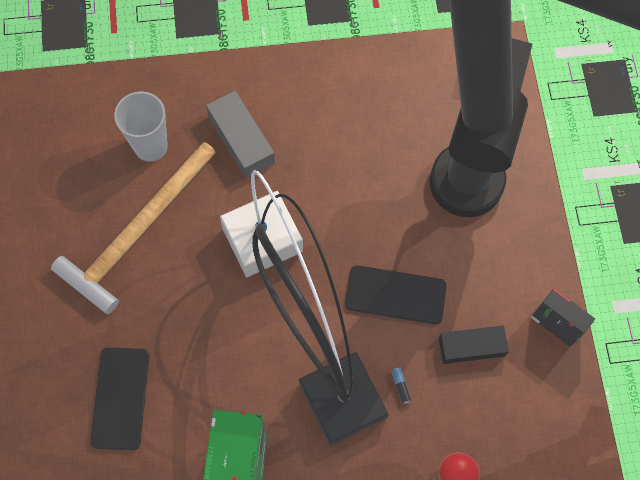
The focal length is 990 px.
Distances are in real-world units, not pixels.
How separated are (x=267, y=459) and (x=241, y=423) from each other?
0.650ft

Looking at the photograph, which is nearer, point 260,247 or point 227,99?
point 260,247

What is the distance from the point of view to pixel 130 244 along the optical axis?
1480 mm

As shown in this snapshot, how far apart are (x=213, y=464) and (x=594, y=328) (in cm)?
130.5

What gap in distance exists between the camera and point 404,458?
1396 mm

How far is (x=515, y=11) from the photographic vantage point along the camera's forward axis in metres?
2.538

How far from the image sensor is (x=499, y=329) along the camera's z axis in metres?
1.430

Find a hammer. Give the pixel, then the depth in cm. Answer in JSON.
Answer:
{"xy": [129, 235], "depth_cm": 147.6}

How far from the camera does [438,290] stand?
1.472 metres

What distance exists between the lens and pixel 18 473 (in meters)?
1.382

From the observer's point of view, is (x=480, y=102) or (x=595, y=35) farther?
(x=595, y=35)

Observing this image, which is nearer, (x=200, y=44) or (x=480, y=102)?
(x=480, y=102)

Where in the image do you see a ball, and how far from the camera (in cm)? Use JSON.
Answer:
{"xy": [458, 468], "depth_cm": 133.7}

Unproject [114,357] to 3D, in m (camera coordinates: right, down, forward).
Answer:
(-0.298, 0.170, 1.430)

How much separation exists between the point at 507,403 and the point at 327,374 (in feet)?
0.949

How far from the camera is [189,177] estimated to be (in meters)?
1.515

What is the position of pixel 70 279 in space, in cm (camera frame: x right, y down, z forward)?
(-36.7, 5.8, 145.2)

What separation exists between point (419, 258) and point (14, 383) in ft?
2.041

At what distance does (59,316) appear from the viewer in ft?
4.784
